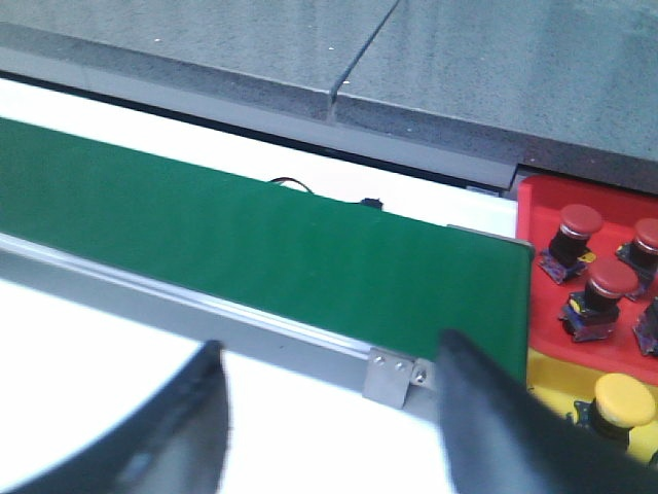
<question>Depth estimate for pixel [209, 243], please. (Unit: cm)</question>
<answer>Roughly 43.7 cm from the viewpoint.</answer>
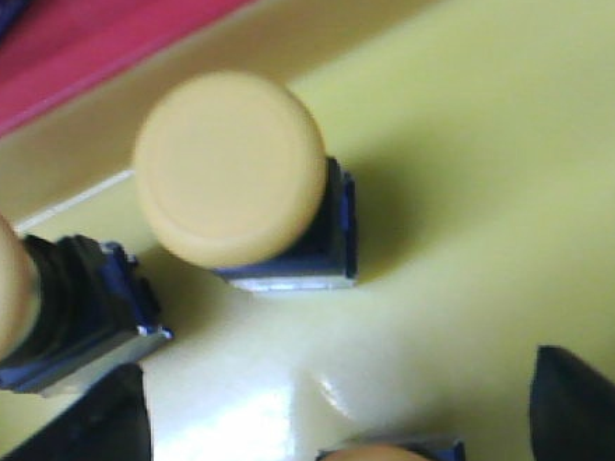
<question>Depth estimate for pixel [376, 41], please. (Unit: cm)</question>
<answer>Roughly 21.5 cm from the viewpoint.</answer>
